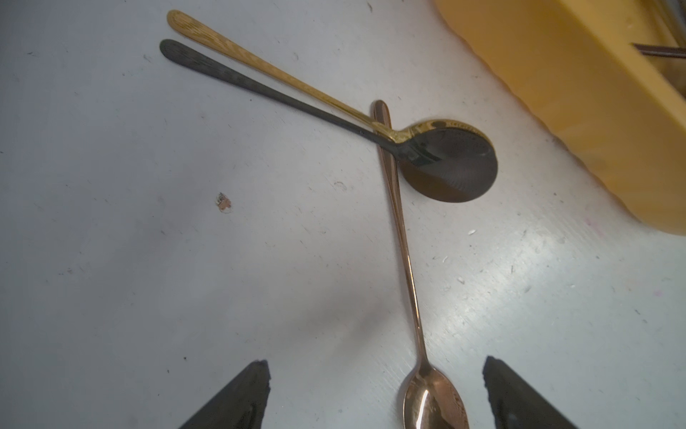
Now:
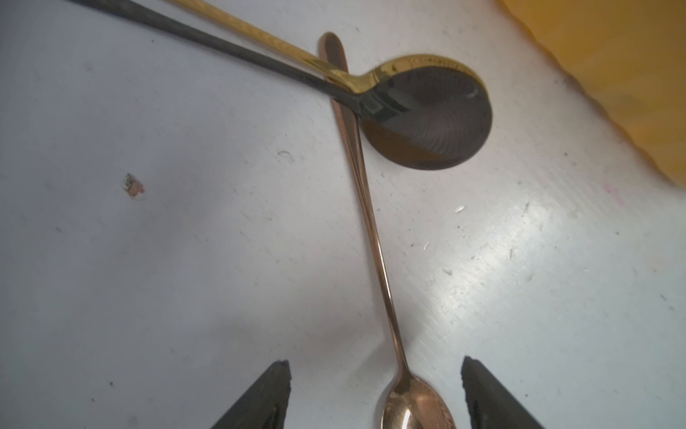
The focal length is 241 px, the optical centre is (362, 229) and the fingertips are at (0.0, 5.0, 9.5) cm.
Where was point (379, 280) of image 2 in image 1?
[407, 285]
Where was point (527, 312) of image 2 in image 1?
[525, 318]
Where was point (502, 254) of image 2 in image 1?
[505, 269]
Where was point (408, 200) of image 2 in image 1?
[431, 223]
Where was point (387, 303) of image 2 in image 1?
[413, 303]
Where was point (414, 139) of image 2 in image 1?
[440, 179]
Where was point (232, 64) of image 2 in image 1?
[306, 118]
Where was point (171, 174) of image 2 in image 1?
[252, 195]
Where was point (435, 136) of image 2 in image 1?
[456, 178]
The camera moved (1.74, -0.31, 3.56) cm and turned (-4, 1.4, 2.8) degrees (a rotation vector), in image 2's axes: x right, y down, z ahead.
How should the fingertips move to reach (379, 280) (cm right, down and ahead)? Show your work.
In image 1: (407, 285)
Lens distortion: small
With the camera's turn undone = (407, 285) rotated by (4, -1.4, -2.8) degrees = (403, 265)
Shift in x = 403 − 379 = 24 px
Pixels from centre = 403 − 362 = 41 px
Depth = (focal length × move right − pixels from centre × move ahead) ÷ shift = (241 × 1.74 − 41 × 3.56) ÷ 24 = (419.34 − 145.96) ÷ 24 = 273.38 ÷ 24 = 11.4 cm
Right of the camera = (x − centre x) × depth ÷ focal length = (379 − 362) × 11.4 ÷ 241 = 0.8 cm
Down from the camera = (y − centre y) × depth ÷ focal length = (280 − 229) × 11.4 ÷ 241 = 2.4 cm
Offset = (right, down, depth) − fingertips = (0.8, 2.4, 11.4) − (0.0, 5.0, 9.5) = (0.8, -2.6, 1.9) cm
Between the fingers? no
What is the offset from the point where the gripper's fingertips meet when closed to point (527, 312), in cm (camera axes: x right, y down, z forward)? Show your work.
In image 1: (525, 318)
Lens distortion: small, but non-square pixels can throw off triangulation
Estimated depth ≈ 12.4 cm
Right of the camera ≈ 8.4 cm
Down from the camera ≈ 4.0 cm
Offset = (right, down, depth) − fingertips = (8.4, 4.0, 12.4) − (0.0, 5.0, 9.5) = (8.4, -1.0, 2.9) cm
Between the fingers? no
